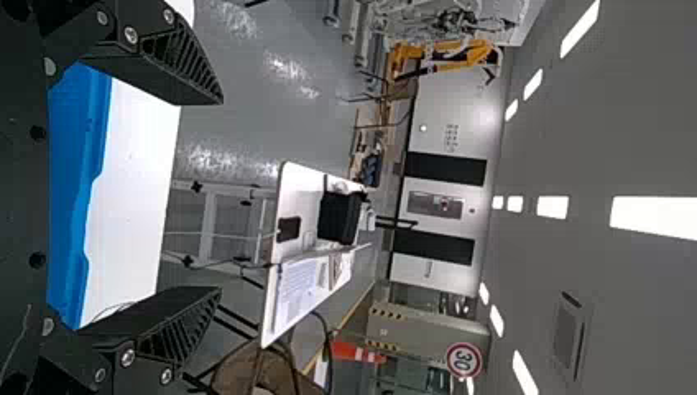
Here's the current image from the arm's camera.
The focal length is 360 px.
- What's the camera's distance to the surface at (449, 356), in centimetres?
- That's 446.9 cm.
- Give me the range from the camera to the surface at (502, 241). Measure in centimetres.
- I'd estimate 775.2 cm.
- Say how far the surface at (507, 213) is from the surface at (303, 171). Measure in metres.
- ~7.374 m
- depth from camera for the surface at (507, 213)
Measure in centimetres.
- About 768.6 cm.
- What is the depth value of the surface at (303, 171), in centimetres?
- Approximately 125.9 cm.
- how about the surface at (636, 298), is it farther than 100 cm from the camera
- Yes
